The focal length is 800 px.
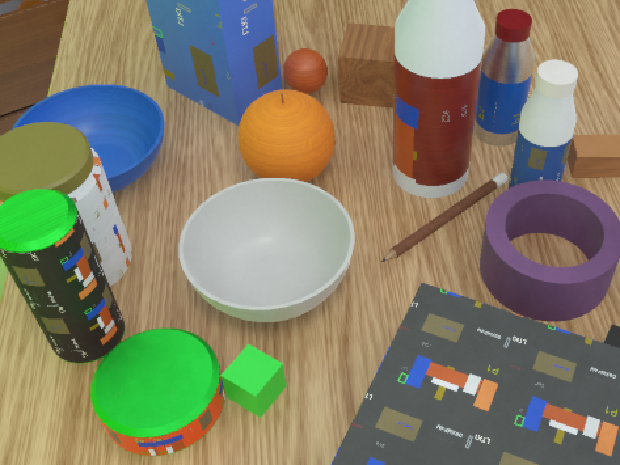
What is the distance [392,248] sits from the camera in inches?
25.46

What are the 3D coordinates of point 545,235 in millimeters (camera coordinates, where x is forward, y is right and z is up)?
(657, 198, -2)

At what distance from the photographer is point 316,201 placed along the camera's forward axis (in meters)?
0.64

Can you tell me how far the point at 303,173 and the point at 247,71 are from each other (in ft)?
0.41

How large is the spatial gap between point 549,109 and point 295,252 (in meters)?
0.23

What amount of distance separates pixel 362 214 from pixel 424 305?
0.16 m

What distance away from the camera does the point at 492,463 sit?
468mm

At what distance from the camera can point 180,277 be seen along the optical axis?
65.3 centimetres

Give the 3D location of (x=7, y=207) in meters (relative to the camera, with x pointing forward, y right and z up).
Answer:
(0.526, -0.188, 0.015)

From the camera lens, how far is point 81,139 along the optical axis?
58.6 centimetres

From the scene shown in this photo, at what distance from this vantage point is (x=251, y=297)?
0.63 meters

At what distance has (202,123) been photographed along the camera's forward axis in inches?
30.51

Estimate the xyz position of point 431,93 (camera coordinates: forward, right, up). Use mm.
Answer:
(608, 93, 106)

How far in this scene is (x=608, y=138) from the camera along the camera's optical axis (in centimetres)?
69.1

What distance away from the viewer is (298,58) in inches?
30.21
